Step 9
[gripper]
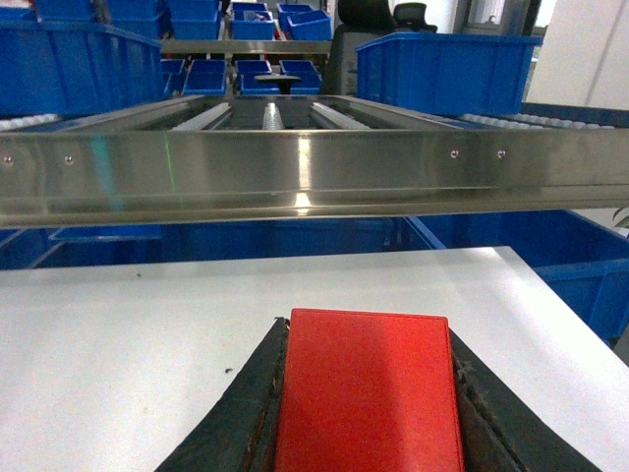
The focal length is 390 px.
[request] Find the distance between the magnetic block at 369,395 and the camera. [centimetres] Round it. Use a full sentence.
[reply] From where the picture was taken, the magnetic block at 369,395 is about 8 centimetres away.
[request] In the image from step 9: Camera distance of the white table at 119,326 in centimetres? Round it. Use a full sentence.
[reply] The white table at 119,326 has a depth from the camera of 41 centimetres.
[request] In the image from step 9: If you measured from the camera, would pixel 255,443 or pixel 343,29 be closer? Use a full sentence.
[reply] Of pixel 255,443 and pixel 343,29, the one in front from the camera's view is pixel 255,443.
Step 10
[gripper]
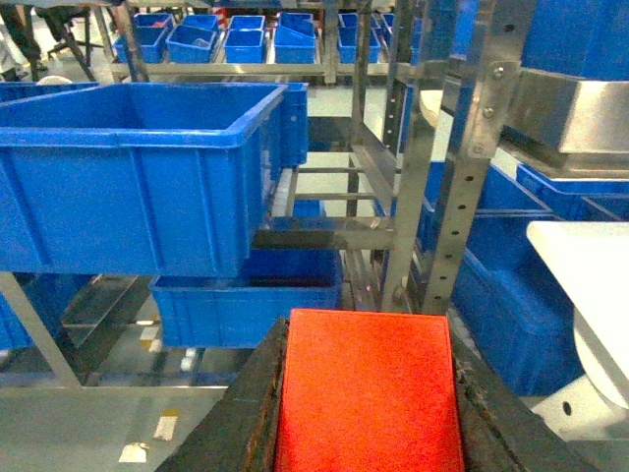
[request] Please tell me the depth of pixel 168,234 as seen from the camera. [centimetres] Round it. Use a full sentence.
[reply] Measured from the camera, pixel 168,234 is 44 centimetres away.
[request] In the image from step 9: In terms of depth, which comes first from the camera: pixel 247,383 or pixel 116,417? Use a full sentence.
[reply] Comparing how far pixel 247,383 and pixel 116,417 are from the camera, the nearer is pixel 247,383.
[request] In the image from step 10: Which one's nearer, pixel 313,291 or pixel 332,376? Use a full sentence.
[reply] Weighing pixel 313,291 against pixel 332,376 for camera distance, the nearer is pixel 332,376.
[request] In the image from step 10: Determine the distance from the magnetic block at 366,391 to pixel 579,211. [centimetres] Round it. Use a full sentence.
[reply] The vector from the magnetic block at 366,391 to pixel 579,211 has a length of 131 centimetres.
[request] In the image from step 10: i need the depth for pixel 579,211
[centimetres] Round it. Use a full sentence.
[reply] Measured from the camera, pixel 579,211 is 115 centimetres away.
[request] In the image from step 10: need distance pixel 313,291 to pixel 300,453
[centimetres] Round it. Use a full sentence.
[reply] The estimated distance from pixel 300,453 to pixel 313,291 is 79 centimetres.
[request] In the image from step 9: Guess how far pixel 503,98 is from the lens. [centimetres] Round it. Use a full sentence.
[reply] Pixel 503,98 is at a depth of 92 centimetres.
